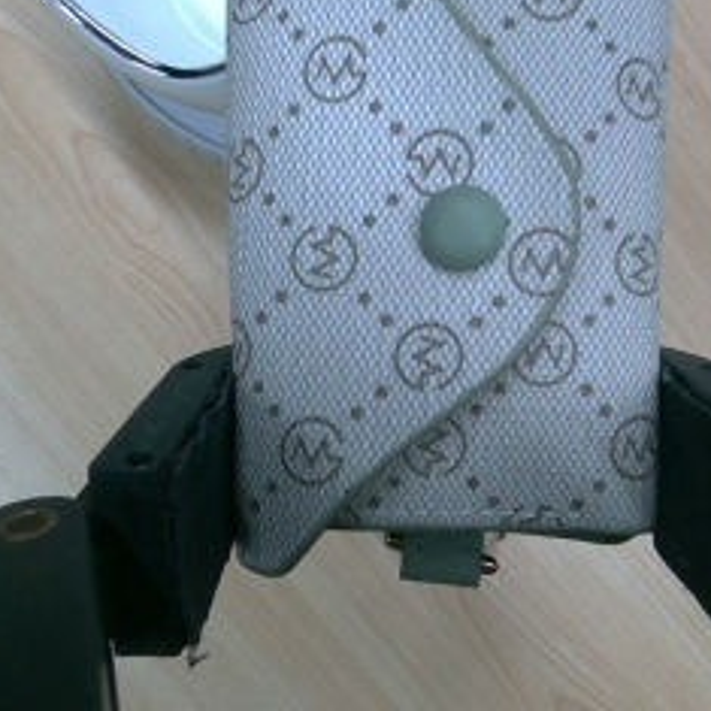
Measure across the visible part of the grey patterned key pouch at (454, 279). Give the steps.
True size ≈ 4.9 cm
Edge pixels: (234, 279), (655, 279)
Apparent size = 655 − 234 = 421 px
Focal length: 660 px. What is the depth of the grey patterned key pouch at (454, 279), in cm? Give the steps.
Distance from the camera = focal length × true size ÷ apparent size = 660 × 4.9 ÷ 421 = 7.7 cm
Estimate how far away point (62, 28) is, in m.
0.236
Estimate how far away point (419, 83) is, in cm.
7.4
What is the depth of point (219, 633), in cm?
23.5
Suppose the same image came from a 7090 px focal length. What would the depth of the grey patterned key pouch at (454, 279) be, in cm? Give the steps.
Distance from the camera = focal length × true size ÷ apparent size = 7090 × 4.9 ÷ 421 = 82.5 cm
